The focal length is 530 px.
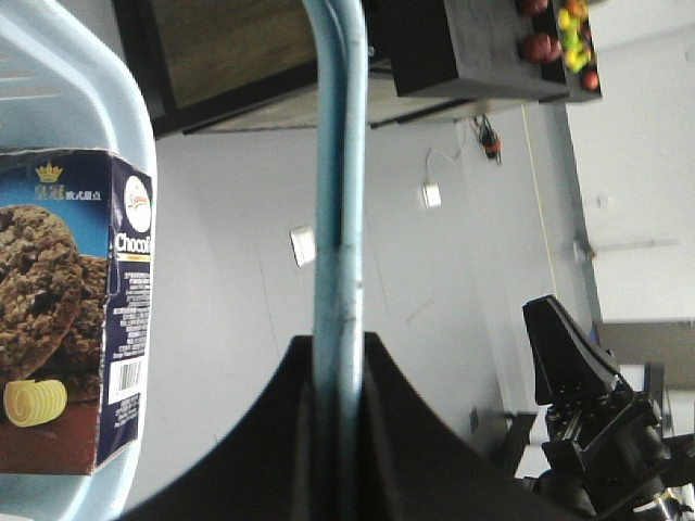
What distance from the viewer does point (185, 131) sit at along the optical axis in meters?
1.230

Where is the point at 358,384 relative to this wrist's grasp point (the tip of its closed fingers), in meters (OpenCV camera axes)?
(0.004, -0.005, -0.028)

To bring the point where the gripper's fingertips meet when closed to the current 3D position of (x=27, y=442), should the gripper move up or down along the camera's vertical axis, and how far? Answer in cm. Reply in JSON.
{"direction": "down", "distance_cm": 5.5}

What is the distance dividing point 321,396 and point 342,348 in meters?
0.011

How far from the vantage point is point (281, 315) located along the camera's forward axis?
60.25 inches

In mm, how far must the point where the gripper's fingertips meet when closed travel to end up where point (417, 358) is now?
2251

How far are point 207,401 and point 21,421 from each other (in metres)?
1.106

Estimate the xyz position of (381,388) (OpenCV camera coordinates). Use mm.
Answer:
(8, 25, 91)

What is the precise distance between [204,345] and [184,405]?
14.2 centimetres

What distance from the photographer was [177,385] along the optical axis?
120.8cm

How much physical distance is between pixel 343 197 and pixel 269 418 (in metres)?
0.041

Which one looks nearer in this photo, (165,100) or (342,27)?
(342,27)

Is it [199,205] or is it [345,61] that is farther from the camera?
[199,205]

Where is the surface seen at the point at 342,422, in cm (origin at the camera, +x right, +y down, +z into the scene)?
(0.1, 3.1, 9.1)

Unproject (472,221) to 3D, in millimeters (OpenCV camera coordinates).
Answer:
(789, -92, 3052)

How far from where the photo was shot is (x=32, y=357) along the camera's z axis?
23.1 cm

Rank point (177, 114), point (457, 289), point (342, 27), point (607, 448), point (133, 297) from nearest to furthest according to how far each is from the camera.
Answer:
point (342, 27) → point (133, 297) → point (607, 448) → point (177, 114) → point (457, 289)

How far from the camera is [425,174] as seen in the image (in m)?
2.601

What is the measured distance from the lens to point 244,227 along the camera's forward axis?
1451mm

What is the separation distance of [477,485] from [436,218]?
2610 millimetres

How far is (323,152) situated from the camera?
4.05 inches

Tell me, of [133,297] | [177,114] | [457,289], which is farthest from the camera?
[457,289]

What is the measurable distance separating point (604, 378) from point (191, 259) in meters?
1.056

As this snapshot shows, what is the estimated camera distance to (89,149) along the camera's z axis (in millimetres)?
242

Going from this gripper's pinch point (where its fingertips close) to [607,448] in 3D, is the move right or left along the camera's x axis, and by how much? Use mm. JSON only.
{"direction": "right", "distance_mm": 179}

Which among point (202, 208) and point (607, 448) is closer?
point (607, 448)

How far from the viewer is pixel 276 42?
102.5cm
